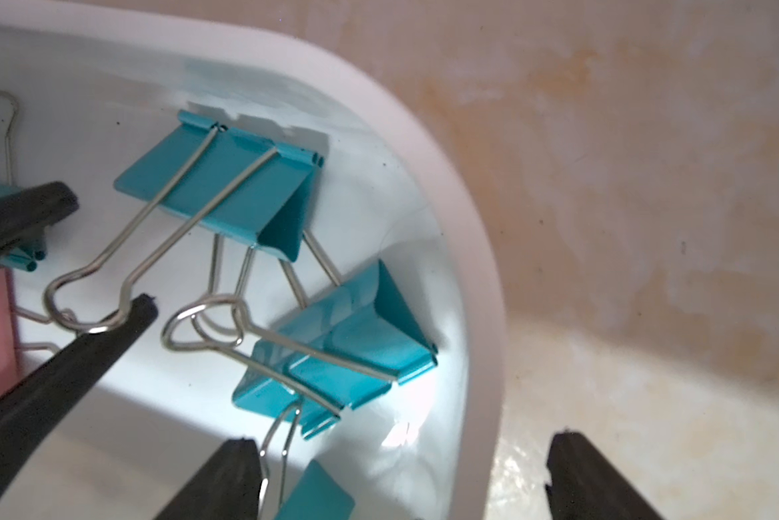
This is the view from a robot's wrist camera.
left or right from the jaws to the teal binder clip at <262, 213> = Left.
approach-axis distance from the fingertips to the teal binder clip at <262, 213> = 6cm.
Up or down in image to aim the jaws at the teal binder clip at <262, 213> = Up.
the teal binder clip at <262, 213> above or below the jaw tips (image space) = Above.
